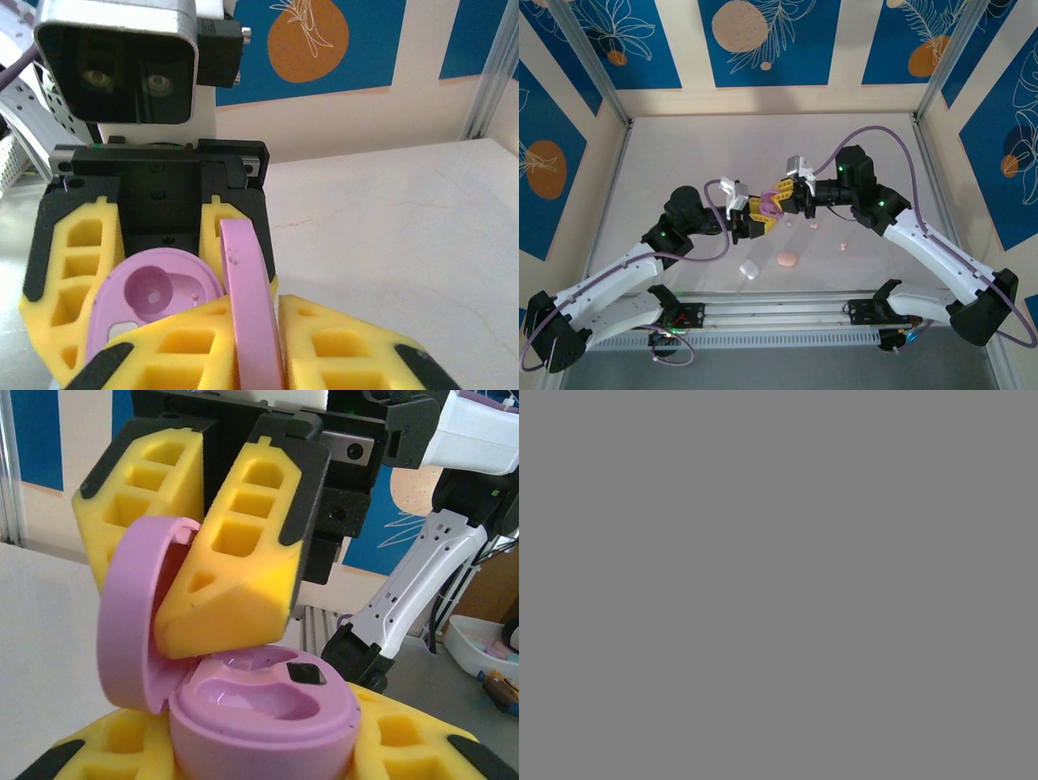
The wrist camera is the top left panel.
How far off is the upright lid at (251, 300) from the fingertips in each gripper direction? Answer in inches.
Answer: 0.1 inches left, 0.9 inches up and 0.7 inches back, gripper frame.
